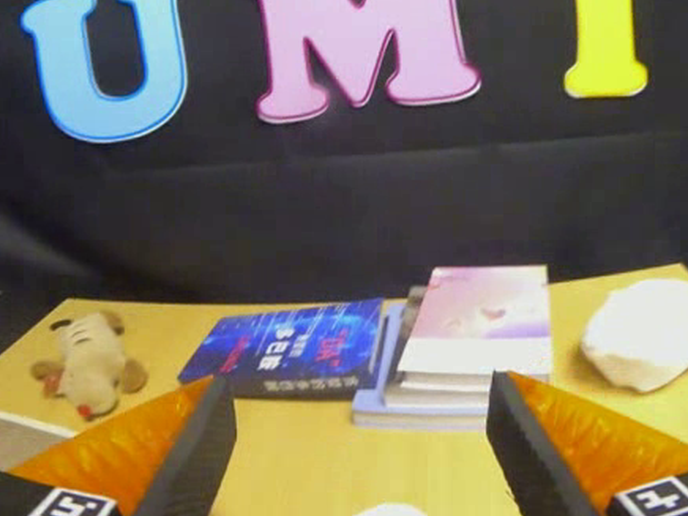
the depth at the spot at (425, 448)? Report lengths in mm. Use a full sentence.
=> The z-distance from the camera to the spot at (425, 448) is 521 millimeters.
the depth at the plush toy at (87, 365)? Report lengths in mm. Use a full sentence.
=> The z-distance from the camera to the plush toy at (87, 365) is 646 millimeters.
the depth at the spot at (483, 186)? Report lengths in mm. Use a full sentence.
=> The z-distance from the camera to the spot at (483, 186) is 839 millimeters.
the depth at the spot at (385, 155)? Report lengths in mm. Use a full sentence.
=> The z-distance from the camera to the spot at (385, 155) is 823 millimeters.
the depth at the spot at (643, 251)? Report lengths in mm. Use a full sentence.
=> The z-distance from the camera to the spot at (643, 251) is 886 millimeters.
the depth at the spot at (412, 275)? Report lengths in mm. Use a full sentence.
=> The z-distance from the camera to the spot at (412, 275) is 924 millimeters.
